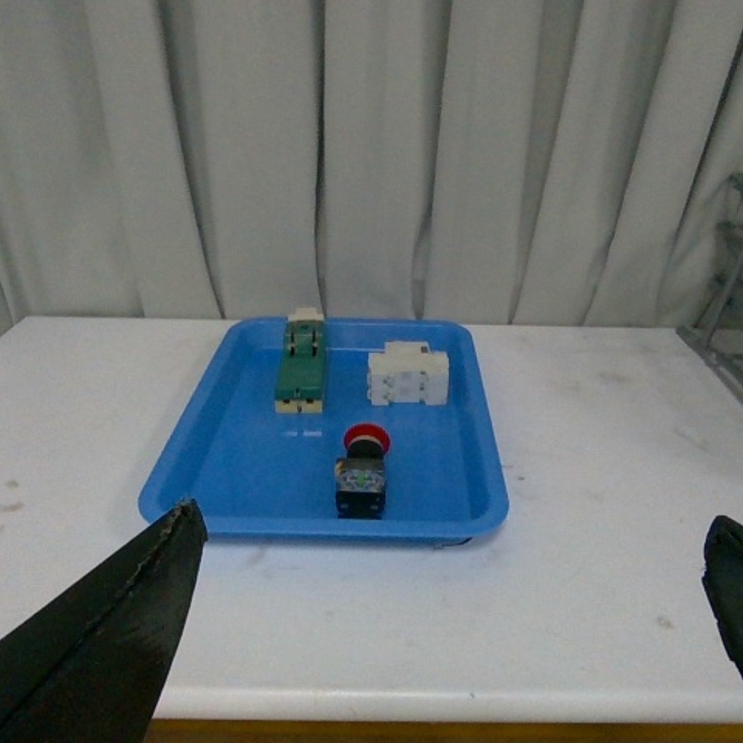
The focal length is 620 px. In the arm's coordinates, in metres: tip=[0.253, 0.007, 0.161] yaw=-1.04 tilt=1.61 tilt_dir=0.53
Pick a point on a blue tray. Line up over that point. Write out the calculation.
Blue tray: pixel (236, 472)
Going straight down, the gripper lands: below the picture
Gap right in the picture ≈ -0.126 m
Gap up in the picture ≈ 0.336 m
Picture right, in the arm's axes = (cos(yaw), sin(yaw)) = (cos(-1.04), sin(-1.04)) = (0.506, -0.862)
Picture up, in the arm's axes = (-sin(yaw), cos(yaw)) = (0.862, 0.506)
Move = gap right × picture right + gap up × picture up = -0.126 × (0.506, -0.862) + 0.336 × (0.862, 0.506) = (0.226, 0.279) m
New position = tip + move = (0.253, 0.007) + (0.226, 0.279) = (0.479, 0.286) m
Distance to move = √(0.226² + 0.279²) = 0.359 m
Lined up before moving (within 0.02 m)? 0.359 ≥ 0.02, so no
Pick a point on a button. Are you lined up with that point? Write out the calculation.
Button: pixel (361, 472)
Going straight down, the gripper lands: below the picture
Gap right in the picture ≈ -0.022 m
Gap up in the picture ≈ 0.292 m
Picture right, in the arm's axes = (cos(yaw), sin(yaw)) = (cos(-1.04), sin(-1.04)) = (0.506, -0.862)
Picture up, in the arm's axes = (-sin(yaw), cos(yaw)) = (0.862, 0.506)
Move = gap right × picture right + gap up × picture up = -0.022 × (0.506, -0.862) + 0.292 × (0.862, 0.506) = (0.241, 0.167) m
New position = tip + move = (0.253, 0.007) + (0.241, 0.167) = (0.494, 0.174) m
Distance to move = √(0.241² + 0.167²) = 0.293 m
Lined up (within 0.02 m)? 0.293 ≥ 0.02, so no
